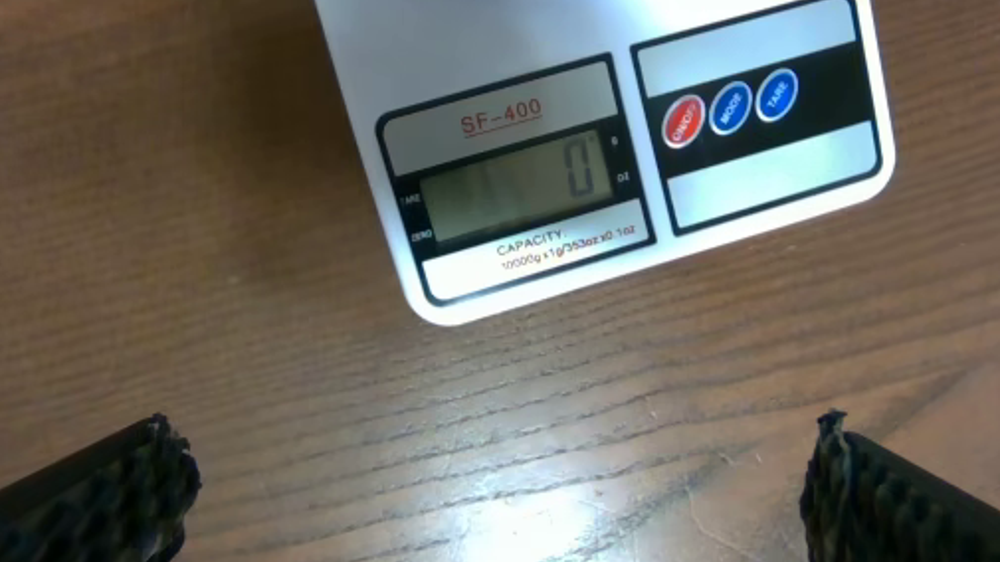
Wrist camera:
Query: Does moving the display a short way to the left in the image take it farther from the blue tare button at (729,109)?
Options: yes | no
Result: yes
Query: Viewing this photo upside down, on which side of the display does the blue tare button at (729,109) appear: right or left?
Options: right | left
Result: left
